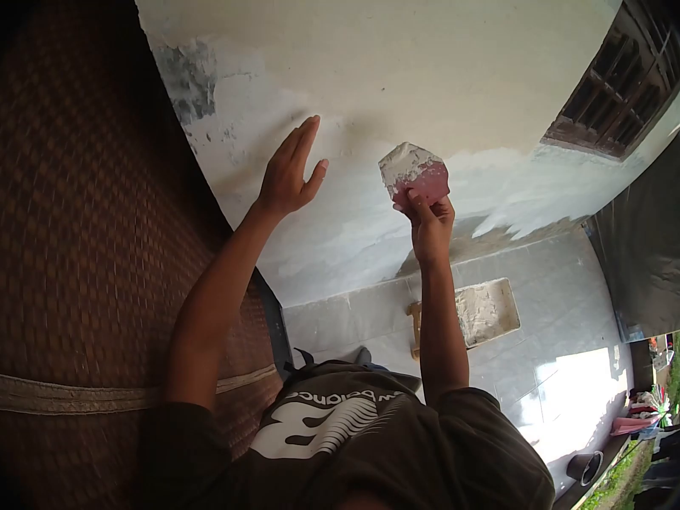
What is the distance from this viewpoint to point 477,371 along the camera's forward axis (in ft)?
4.64

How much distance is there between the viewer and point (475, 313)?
108.0 centimetres

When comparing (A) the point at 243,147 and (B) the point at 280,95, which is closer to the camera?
(B) the point at 280,95

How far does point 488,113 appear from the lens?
46.5 cm

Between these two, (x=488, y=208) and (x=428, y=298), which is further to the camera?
(x=488, y=208)

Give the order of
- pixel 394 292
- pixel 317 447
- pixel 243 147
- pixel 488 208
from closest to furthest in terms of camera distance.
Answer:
pixel 317 447
pixel 243 147
pixel 488 208
pixel 394 292

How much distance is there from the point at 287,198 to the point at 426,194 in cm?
21.0

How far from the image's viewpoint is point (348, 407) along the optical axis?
11.98 inches

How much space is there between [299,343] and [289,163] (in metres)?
1.28

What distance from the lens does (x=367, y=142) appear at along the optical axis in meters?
0.51

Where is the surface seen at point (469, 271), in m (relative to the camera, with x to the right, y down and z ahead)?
(0.931, 0.114, 1.717)

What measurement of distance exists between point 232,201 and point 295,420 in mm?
487

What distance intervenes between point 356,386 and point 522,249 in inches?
81.30

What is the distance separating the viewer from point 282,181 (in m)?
0.36

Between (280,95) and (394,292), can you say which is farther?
(394,292)

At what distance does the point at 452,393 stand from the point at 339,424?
0.18m

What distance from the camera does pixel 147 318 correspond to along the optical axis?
0.29 m

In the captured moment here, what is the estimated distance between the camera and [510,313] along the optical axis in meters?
1.10

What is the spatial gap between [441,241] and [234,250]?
30.2 centimetres

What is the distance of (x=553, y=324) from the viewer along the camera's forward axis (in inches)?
61.14

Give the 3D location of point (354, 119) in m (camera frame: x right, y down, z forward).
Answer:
(0.027, -0.257, 0.449)

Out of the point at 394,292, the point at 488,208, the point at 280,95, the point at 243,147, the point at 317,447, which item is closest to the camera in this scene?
the point at 317,447

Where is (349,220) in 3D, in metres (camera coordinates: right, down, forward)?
(0.030, -0.107, 0.808)
